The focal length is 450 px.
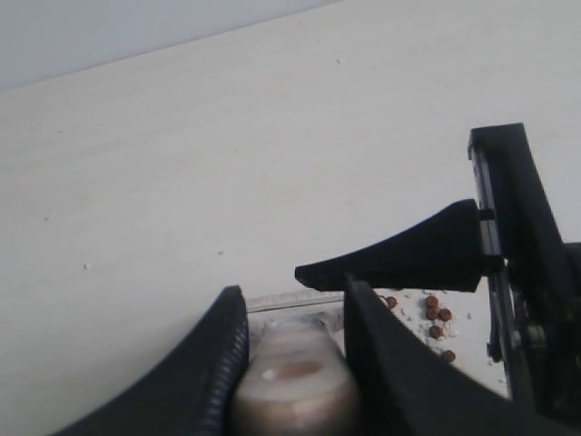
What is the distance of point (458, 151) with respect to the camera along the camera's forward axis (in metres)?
0.341

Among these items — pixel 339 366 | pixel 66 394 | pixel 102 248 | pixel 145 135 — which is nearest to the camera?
pixel 339 366

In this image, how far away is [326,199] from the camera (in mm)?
336

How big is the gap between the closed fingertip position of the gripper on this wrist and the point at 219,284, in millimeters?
204

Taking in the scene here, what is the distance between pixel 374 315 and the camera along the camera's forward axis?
0.314 ft

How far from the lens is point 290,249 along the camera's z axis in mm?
321

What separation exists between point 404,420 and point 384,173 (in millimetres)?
290

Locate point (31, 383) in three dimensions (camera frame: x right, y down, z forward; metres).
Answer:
(-0.171, 0.123, 0.300)

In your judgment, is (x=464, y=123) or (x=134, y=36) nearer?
(x=464, y=123)

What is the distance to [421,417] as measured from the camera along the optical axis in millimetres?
61

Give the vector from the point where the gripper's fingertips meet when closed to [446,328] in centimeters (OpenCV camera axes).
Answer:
(9.8, 5.1, 16.7)

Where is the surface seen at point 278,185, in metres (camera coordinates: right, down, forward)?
(-0.008, -0.009, 0.345)

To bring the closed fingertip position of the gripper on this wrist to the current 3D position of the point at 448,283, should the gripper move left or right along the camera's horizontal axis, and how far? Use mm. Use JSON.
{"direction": "right", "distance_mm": 47}

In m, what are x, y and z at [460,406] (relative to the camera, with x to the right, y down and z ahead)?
(0.024, 0.029, 0.064)

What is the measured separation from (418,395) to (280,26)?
40.1cm

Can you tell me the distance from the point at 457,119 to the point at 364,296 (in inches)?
11.29

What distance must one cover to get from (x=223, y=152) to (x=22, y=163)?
173 millimetres

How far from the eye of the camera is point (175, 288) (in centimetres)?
31.8

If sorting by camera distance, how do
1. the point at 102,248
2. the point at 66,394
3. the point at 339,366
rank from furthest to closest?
the point at 102,248 → the point at 66,394 → the point at 339,366

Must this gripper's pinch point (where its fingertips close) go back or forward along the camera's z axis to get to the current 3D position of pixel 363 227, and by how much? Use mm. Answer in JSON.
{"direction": "forward", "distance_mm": 203}

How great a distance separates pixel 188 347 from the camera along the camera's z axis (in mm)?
86

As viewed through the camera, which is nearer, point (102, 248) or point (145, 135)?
point (102, 248)

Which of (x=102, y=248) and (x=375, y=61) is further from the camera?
(x=375, y=61)

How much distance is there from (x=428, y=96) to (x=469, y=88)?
3.3 centimetres

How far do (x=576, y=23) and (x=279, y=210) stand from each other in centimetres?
30.0

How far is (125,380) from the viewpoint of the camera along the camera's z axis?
29.4 cm

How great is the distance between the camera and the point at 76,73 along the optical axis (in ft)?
1.378
